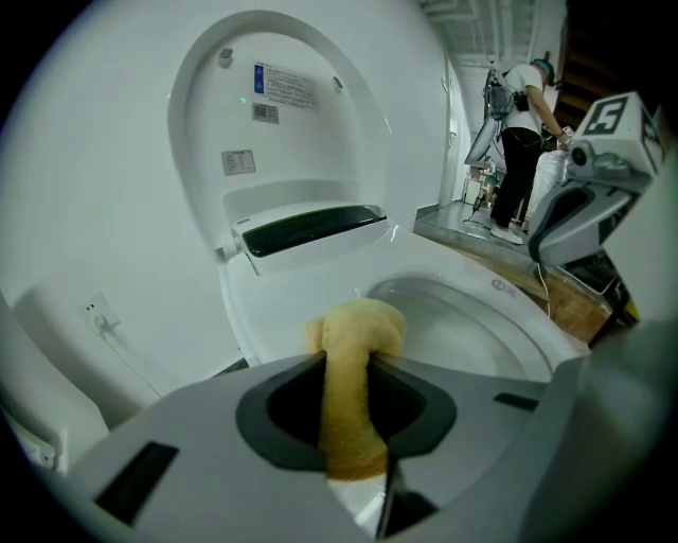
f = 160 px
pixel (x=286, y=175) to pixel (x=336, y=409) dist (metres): 0.317
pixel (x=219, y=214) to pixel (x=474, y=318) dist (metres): 0.463
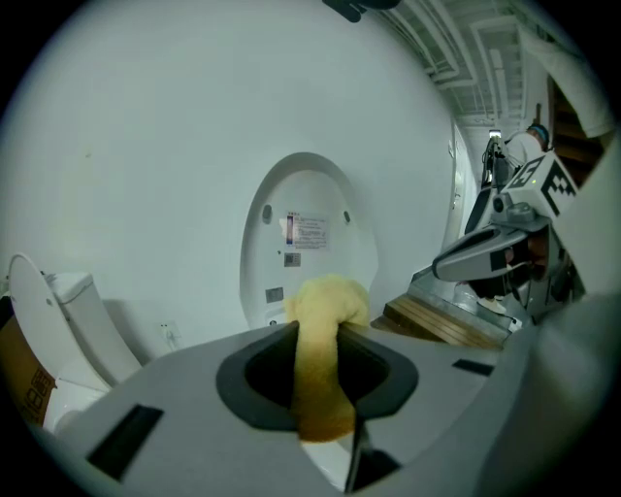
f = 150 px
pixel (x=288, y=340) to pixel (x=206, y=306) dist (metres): 0.481
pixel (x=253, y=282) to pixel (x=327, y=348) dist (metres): 0.312
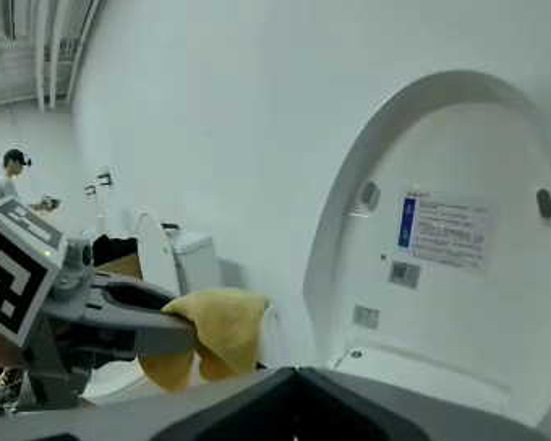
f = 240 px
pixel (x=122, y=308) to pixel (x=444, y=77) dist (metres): 0.464
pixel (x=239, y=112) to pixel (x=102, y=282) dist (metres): 0.602
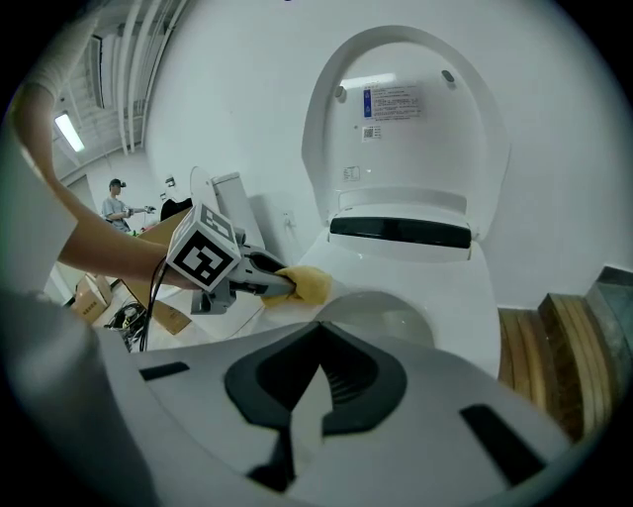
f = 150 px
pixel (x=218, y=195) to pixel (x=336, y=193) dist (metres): 0.500
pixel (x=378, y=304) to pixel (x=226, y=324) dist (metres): 0.704
